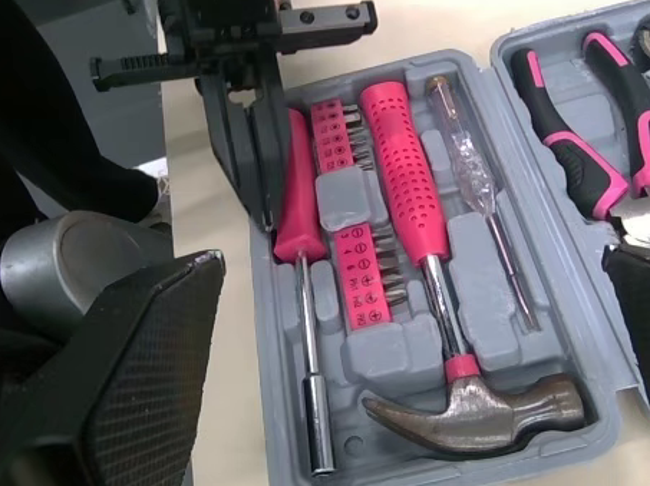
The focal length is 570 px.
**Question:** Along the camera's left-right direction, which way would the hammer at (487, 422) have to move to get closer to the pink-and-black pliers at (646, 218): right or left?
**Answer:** Right.

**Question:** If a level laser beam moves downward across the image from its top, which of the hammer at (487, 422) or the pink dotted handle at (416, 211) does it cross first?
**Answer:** The pink dotted handle.

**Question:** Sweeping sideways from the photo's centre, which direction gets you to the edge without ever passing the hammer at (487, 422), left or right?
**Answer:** Left.

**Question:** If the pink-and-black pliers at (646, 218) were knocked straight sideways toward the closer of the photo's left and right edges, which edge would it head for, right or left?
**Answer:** Right.

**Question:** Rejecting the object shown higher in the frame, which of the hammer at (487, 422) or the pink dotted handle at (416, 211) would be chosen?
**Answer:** The hammer.

